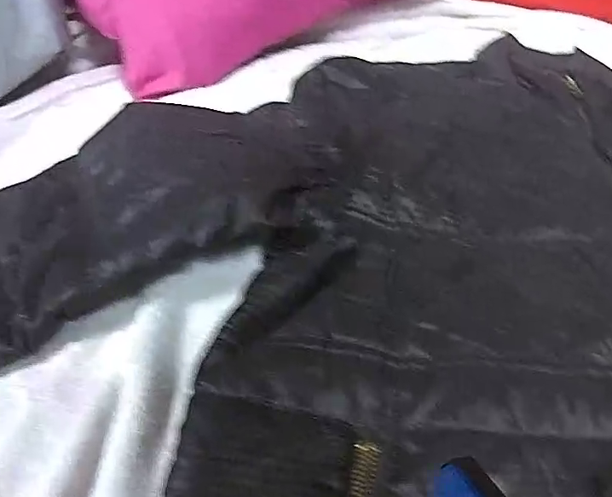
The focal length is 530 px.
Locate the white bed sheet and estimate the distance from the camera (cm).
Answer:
[56, 494], 20.3 cm

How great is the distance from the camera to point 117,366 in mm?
248

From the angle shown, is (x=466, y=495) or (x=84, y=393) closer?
(x=466, y=495)

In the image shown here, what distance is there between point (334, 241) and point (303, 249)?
0.059 ft

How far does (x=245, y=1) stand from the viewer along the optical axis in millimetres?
443

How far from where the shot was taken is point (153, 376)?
0.799ft

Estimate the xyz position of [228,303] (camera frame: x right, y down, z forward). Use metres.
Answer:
(-0.040, 0.029, 0.267)

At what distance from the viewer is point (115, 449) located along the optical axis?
21.7 cm

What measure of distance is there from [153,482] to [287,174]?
0.17 m

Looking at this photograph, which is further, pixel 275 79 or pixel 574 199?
pixel 275 79

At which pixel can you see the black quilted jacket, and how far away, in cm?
(465,324), 25.5 cm

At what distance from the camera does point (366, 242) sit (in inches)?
11.64

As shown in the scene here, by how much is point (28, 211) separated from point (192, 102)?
17.9 centimetres

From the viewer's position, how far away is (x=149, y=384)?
0.787 ft

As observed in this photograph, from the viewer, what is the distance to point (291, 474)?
0.653ft

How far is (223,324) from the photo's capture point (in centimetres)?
24.5

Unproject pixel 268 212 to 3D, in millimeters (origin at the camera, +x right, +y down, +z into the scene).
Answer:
(-19, -18, 268)

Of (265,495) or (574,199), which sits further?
(574,199)

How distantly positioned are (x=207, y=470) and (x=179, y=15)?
0.40m
